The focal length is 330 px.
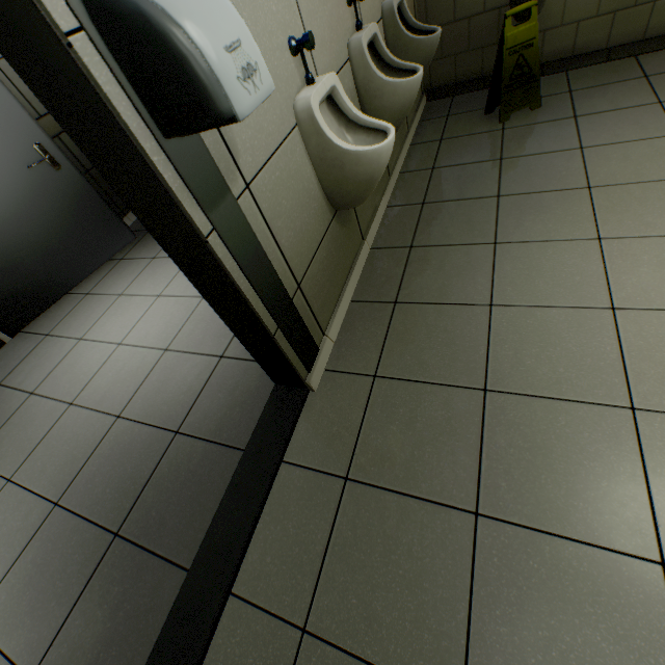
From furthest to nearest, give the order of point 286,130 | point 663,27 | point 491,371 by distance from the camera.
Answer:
point 663,27
point 491,371
point 286,130

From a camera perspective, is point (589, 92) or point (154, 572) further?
point (589, 92)

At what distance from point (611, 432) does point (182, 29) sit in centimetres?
173

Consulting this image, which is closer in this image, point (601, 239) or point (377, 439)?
point (377, 439)

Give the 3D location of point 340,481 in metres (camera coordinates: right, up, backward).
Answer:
(0.03, -0.62, -1.39)

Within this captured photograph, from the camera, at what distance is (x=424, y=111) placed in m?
3.52

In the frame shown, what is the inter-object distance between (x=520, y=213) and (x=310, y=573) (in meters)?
2.23

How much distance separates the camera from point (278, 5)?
4.15 ft

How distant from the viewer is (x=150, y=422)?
6.29ft

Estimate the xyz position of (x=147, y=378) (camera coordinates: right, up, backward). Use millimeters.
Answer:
(-1207, -301, -2164)

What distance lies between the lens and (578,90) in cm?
283

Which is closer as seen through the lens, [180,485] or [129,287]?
[180,485]

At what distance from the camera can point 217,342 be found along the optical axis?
2.18 m

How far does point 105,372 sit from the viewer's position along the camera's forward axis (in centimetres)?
234

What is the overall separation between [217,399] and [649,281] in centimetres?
223

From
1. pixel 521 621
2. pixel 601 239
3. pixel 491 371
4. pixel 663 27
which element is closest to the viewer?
pixel 521 621

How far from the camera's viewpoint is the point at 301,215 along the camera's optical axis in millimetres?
1512

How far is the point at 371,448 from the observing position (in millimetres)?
1438

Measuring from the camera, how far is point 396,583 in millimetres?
1125

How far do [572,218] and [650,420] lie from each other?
4.08ft

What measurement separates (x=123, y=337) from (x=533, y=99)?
3.86 metres

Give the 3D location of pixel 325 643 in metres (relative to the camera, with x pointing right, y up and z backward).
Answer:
(-0.02, -1.01, -1.08)

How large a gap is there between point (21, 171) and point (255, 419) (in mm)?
3036
